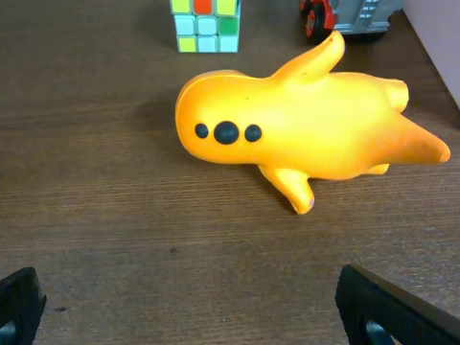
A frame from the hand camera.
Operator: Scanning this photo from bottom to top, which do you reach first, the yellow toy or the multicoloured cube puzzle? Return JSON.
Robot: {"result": "the yellow toy"}
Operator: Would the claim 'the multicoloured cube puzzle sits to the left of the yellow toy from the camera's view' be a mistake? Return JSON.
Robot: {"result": "no"}
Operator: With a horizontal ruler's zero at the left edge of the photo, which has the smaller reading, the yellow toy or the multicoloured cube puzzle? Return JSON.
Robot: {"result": "the multicoloured cube puzzle"}
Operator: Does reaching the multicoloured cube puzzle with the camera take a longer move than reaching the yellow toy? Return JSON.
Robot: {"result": "yes"}
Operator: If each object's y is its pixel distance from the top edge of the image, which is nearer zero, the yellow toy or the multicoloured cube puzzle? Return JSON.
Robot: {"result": "the multicoloured cube puzzle"}
